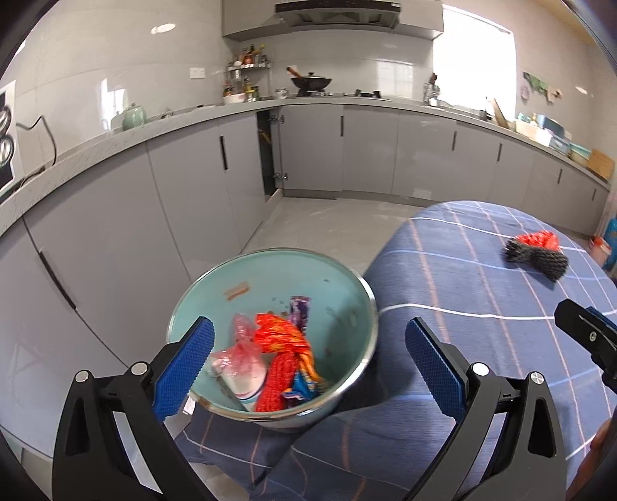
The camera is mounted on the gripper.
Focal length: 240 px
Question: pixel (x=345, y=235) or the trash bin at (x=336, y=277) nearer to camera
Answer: The trash bin at (x=336, y=277).

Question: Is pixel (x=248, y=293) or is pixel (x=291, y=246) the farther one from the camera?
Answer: Pixel (x=291, y=246).

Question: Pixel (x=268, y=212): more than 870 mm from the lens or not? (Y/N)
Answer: Y.

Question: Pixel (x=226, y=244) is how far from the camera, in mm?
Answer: 1036 mm.

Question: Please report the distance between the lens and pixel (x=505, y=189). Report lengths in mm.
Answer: 1406 mm.

